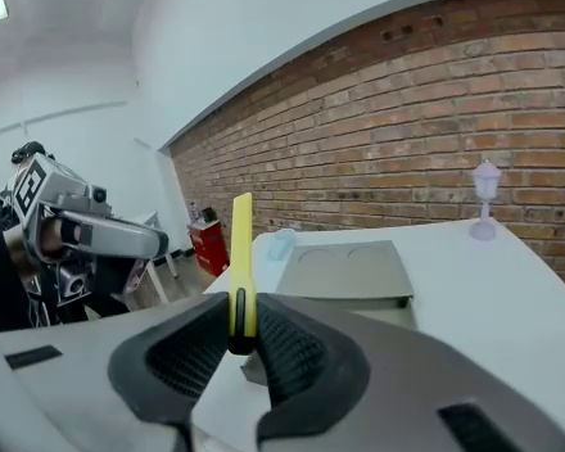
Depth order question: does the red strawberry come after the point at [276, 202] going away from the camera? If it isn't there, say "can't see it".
can't see it
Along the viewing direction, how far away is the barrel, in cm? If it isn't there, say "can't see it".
can't see it
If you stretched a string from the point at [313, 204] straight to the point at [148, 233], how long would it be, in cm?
89.2 centimeters
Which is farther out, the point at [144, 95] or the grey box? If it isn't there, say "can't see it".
the point at [144, 95]
